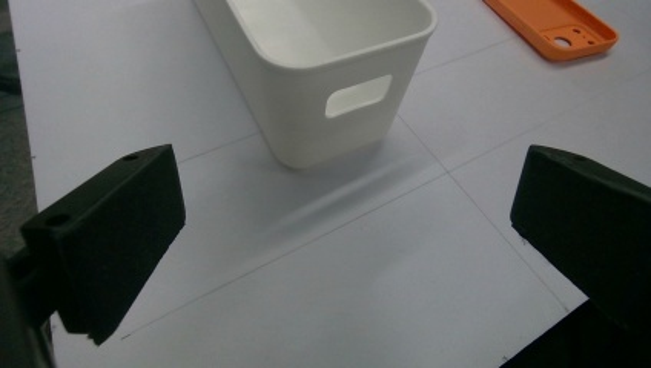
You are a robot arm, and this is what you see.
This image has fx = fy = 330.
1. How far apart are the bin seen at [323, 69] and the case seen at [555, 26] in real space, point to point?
31.2cm.
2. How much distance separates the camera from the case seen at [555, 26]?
33.2cm.
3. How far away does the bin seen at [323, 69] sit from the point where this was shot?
15.1cm.
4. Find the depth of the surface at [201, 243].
19.9cm.
